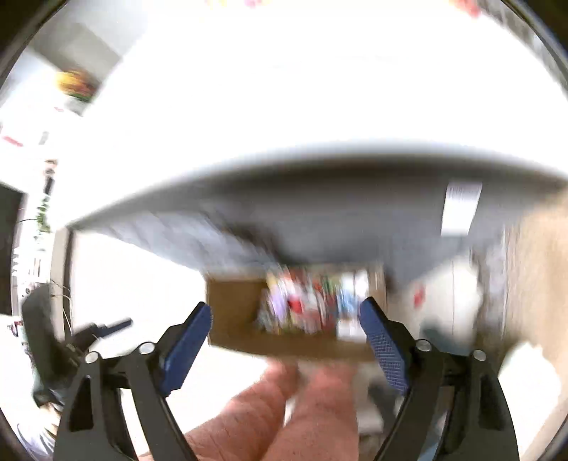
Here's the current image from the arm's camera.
> farther from camera: pixel (285, 353) than pixel (121, 184)?
Yes.
> Is pixel (149, 270) more than 1800 millimetres from where the picture was taken?
No.
> Say the depth of pixel (202, 98). Use mm. Use a full sentence.
From the look of it, pixel (202, 98) is 113 millimetres from the camera.
> Estimate the camera's range to pixel (160, 218). Use mm. Use a full sentence.
Pixel (160, 218) has a depth from the camera of 214 millimetres.
